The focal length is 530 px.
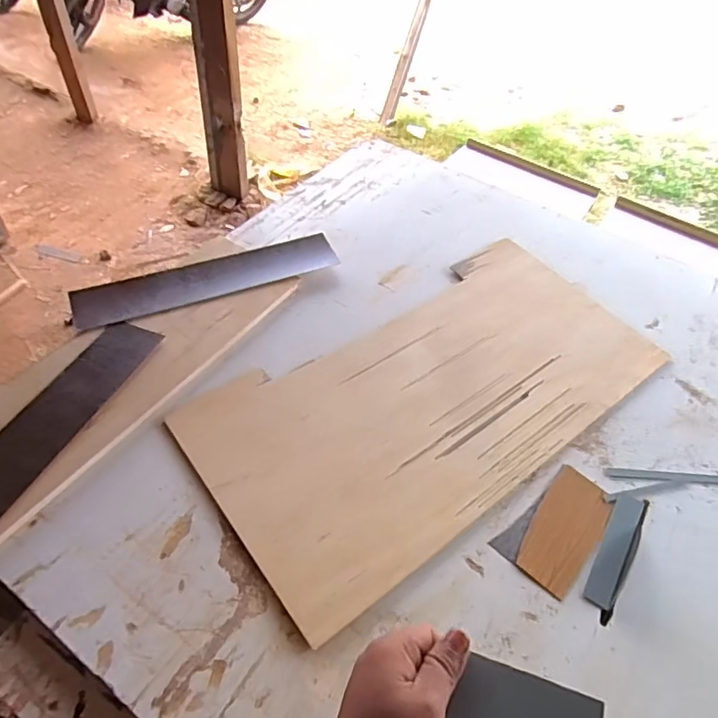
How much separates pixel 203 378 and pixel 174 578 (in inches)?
11.90

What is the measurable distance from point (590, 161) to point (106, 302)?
7.734 feet

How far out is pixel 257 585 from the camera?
0.663 metres

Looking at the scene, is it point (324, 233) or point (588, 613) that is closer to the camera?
point (588, 613)

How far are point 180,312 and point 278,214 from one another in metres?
0.334

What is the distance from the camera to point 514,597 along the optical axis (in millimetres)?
674

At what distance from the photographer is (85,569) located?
0.657 metres

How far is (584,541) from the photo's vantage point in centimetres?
72.4

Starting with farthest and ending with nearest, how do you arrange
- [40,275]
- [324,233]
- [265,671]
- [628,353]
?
1. [40,275]
2. [324,233]
3. [628,353]
4. [265,671]

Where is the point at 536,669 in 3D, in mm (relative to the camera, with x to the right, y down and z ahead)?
(209, 364, 625)

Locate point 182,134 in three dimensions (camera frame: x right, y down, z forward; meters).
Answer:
(-0.841, -1.071, 2.546)

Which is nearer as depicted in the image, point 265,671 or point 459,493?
point 265,671

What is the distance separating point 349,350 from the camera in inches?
35.52

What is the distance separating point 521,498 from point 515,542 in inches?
2.64

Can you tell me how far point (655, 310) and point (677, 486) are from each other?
37.3cm

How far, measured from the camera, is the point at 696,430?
84.7 cm

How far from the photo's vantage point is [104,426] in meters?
0.765

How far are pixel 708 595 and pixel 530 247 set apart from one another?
0.684m

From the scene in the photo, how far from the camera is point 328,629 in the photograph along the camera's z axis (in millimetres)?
629

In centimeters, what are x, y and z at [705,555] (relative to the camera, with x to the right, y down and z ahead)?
(46.6, 26.4, 71.6)

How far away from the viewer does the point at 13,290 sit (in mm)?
1899

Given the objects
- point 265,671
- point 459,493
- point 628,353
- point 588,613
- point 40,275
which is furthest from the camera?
point 40,275

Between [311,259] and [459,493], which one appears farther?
[311,259]
